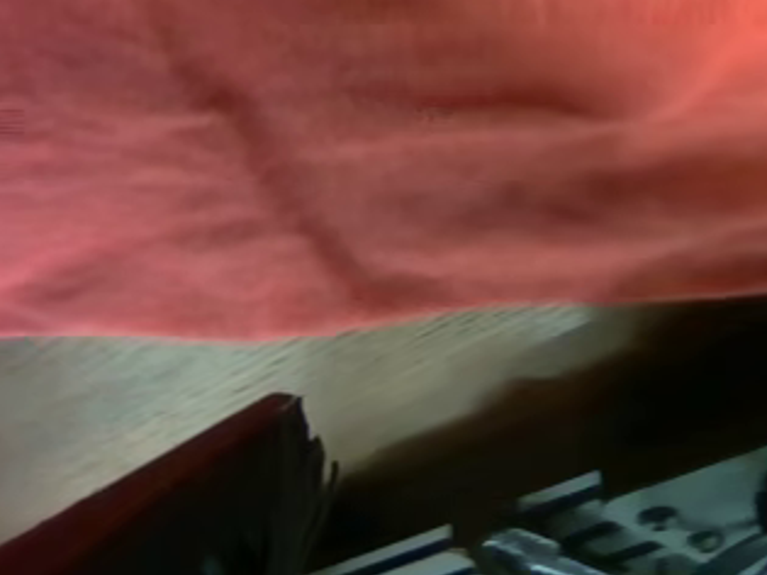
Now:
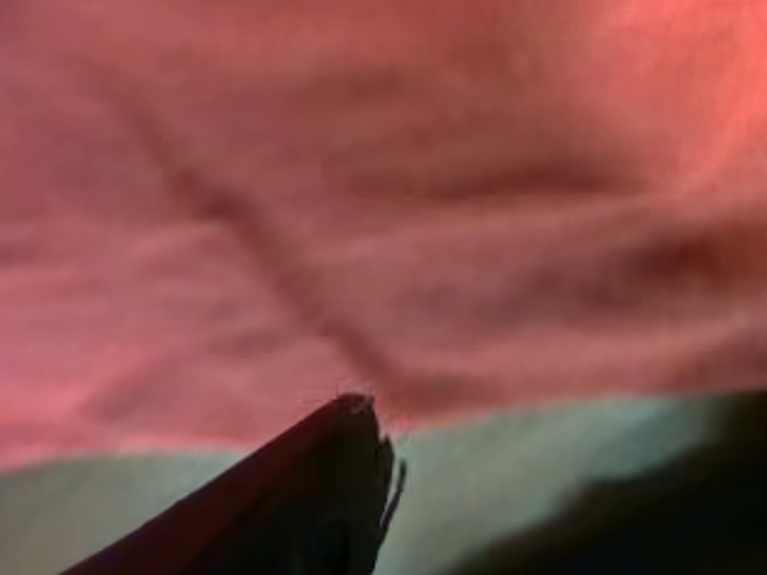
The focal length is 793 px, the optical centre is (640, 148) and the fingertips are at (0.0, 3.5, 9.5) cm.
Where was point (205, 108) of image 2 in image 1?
[224, 4]
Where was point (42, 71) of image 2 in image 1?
out of view
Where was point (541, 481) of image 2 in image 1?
[467, 380]
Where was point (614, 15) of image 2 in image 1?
out of view
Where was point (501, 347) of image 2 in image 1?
[463, 252]
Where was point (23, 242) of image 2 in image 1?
[1, 116]
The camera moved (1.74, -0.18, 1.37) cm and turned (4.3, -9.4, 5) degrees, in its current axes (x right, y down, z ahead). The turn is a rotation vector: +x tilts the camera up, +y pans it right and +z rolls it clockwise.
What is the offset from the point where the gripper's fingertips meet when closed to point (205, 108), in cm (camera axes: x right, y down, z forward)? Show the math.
Same point in image 1: (224, 4)
Lens distortion: small
With the camera's turn undone = (224, 4) rotated by (-4.3, 9.4, -5) degrees = (373, 101)
Disparity in x = 373 − 205 = 168 px
Pixels from centre = 373 − 640 = -267 px
Depth = (focal length × move right − pixels from centre × move ahead) ÷ disparity = (793 × 1.74 − (-267) × 1.37) ÷ 168 = (1379.82 − (-365.79)) ÷ 168 = 1745.61 ÷ 168 = 10.4 cm
Right of the camera = (x − centre x) × depth ÷ focal length = (205 − 640) × 10.4 ÷ 793 = -5.7 cm
Down from the camera = (y − centre y) × depth ÷ focal length = (108 − 148) × 10.4 ÷ 793 = -0.5 cm
Offset = (right, down, depth) − fingertips = (-5.7, -0.5, 10.4) − (0.0, 3.5, 9.5) = (-5.7, -4.0, 0.9) cm
Would the fingertips close on that exact spot? no
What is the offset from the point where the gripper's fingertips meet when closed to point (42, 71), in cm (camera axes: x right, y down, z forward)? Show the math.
Same point in image 1: out of view, so can't triangulate
Depth ≈ 9.8 cm
Right of the camera = (x − centre x) × depth ÷ focal length = (42 − 640) × 9.8 ÷ 793 = -7.4 cm
Down from the camera = (y − centre y) × depth ÷ focal length = (71 − 148) × 9.8 ÷ 793 = -1.0 cm
Offset = (right, down, depth) − fingertips = (-7.4, -1.0, 9.8) − (0.0, 3.5, 9.5) = (-7.4, -4.5, 0.3) cm
Would the fingertips close on that exact spot? no
